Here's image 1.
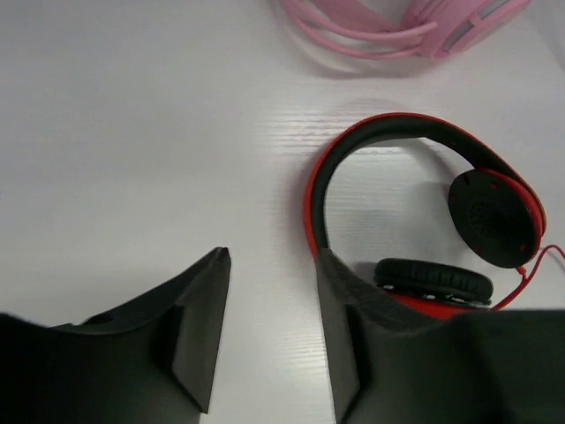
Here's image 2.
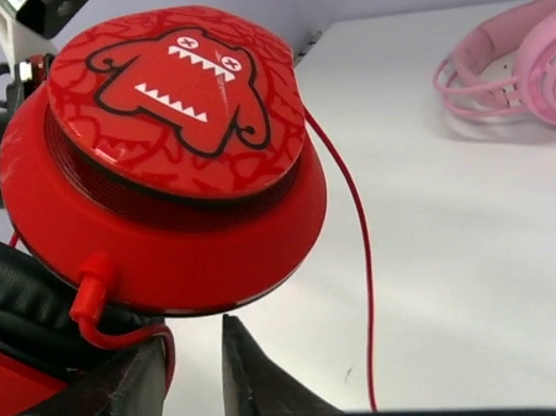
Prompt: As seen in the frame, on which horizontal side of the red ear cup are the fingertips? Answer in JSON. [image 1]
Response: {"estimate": "left"}

